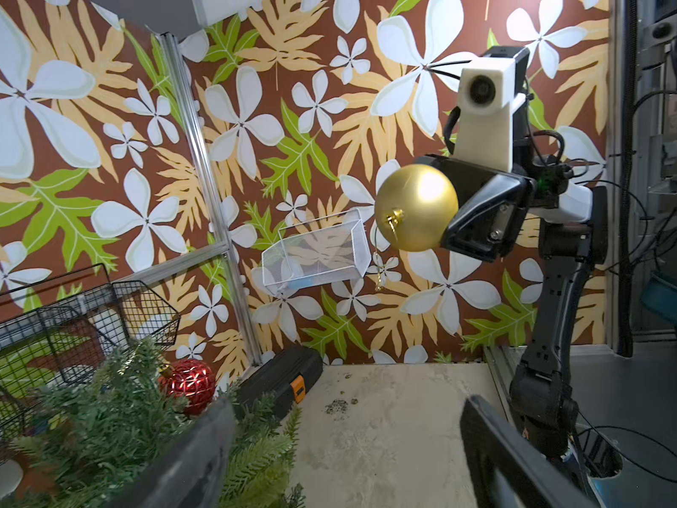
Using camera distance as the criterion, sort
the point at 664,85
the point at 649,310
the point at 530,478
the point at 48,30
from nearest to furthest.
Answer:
the point at 530,478 → the point at 664,85 → the point at 48,30 → the point at 649,310

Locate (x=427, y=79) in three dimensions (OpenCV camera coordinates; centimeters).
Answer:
(20.7, -37.7, 64.7)

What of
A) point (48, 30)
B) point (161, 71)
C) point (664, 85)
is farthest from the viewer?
point (161, 71)

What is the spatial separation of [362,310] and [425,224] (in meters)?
0.706

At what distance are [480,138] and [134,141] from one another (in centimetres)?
76.0

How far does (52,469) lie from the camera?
0.216 metres

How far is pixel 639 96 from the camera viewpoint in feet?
1.712

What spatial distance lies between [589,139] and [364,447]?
0.771m

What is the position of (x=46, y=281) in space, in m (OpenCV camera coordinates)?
(-0.495, 0.044, 0.503)

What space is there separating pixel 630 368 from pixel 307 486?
2.378ft

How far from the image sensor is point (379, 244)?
2.580ft

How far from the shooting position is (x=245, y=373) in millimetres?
962

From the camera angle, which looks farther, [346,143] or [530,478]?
[346,143]

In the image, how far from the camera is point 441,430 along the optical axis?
1.891 ft

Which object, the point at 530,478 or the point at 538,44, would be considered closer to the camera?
the point at 530,478

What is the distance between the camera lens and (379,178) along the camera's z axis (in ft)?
2.418

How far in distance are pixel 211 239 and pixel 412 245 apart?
825 mm

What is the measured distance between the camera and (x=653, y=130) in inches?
21.23

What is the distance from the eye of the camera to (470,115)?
0.225m

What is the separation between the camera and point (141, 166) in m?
0.694

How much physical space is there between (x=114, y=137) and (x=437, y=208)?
0.747 meters

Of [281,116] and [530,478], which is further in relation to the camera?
[281,116]

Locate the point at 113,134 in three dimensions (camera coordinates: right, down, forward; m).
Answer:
(-0.486, -0.244, 0.636)
